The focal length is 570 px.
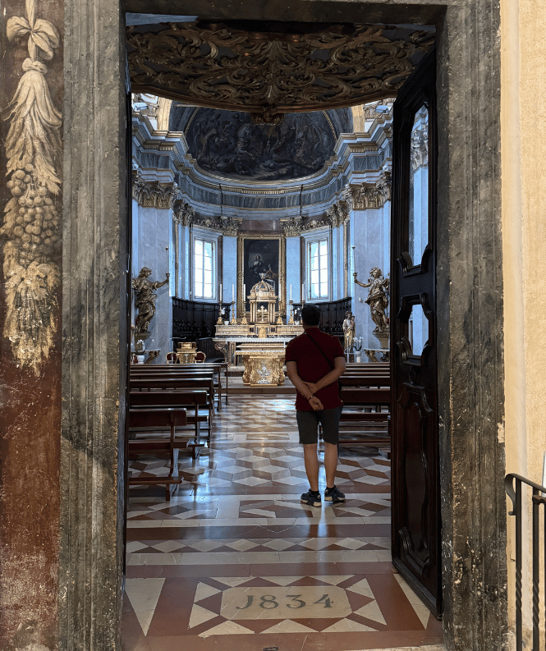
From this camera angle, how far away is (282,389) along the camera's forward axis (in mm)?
13083

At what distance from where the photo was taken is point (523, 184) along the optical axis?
242 centimetres

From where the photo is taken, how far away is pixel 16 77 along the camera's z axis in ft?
7.76

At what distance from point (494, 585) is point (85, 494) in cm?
175

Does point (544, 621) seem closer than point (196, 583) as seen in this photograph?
Yes

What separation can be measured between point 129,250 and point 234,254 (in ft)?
66.9

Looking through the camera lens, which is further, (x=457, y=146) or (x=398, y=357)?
(x=398, y=357)

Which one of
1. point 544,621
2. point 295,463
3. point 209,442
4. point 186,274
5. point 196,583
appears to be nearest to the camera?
point 544,621

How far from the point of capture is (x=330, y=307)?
21518 mm

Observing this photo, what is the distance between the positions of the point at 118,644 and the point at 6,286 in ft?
5.06

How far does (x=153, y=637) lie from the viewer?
2.62 metres

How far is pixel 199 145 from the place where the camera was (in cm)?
2159

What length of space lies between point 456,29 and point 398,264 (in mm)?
1345

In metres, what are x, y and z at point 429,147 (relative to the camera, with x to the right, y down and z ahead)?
(0.81, -0.93, 2.95)

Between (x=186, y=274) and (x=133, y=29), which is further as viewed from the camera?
(x=186, y=274)

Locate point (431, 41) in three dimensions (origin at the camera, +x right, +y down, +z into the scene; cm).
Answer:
(96, -172, 342)

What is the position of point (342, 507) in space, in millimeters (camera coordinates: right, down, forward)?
(545, 1423, 4486)

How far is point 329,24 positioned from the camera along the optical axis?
314 cm

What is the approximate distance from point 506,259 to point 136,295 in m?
13.6

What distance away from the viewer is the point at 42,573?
2341 mm

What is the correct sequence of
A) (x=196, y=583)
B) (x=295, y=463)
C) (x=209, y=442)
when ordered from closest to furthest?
(x=196, y=583), (x=295, y=463), (x=209, y=442)

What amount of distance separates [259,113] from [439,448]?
116 inches

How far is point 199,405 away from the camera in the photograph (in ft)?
19.4
